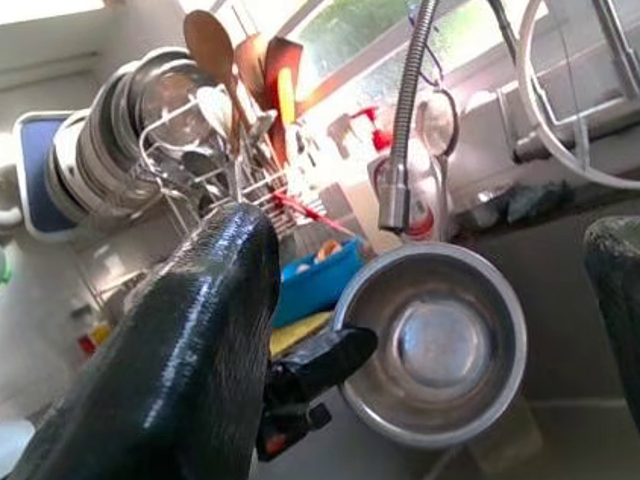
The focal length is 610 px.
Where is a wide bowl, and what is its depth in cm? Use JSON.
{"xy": [443, 374], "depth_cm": 40.4}
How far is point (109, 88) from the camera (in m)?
0.854
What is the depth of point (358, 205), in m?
0.784
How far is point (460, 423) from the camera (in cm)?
37.0
